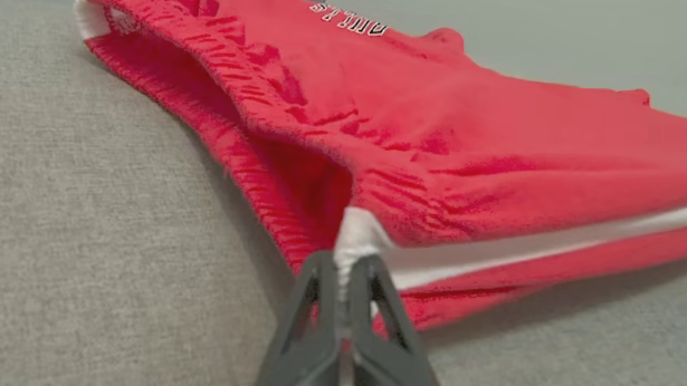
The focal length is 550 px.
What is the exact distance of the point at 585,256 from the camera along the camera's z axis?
170 millimetres

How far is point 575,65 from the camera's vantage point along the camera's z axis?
0.90 metres

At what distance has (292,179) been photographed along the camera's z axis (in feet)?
0.56

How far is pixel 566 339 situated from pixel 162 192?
0.14 m

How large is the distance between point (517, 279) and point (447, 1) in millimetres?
635

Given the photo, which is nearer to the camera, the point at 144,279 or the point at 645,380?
the point at 144,279

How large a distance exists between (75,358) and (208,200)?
67mm

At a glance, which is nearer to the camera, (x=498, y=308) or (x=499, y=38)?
(x=498, y=308)

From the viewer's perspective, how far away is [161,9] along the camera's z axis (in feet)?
0.68

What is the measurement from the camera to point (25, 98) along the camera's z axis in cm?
19.1

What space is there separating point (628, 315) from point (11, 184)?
21.4cm

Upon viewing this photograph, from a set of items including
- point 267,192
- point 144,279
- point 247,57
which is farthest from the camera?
point 247,57

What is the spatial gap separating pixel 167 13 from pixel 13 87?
59 millimetres

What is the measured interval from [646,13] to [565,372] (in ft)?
2.93

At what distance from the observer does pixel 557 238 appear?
16.5 centimetres

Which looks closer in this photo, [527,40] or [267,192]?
[267,192]

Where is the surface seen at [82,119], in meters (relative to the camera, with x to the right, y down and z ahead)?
(-0.089, -0.025, 0.190)

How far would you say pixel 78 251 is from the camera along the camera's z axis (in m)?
0.14

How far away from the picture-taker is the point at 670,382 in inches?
7.20

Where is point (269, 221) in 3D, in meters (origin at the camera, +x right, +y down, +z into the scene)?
(-0.021, 0.008, 0.160)

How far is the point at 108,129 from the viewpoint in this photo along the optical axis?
19.0 cm

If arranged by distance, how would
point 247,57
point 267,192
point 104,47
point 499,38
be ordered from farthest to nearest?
1. point 499,38
2. point 104,47
3. point 247,57
4. point 267,192

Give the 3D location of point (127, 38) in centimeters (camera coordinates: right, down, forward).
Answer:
(-8.6, -6.2, 22.4)
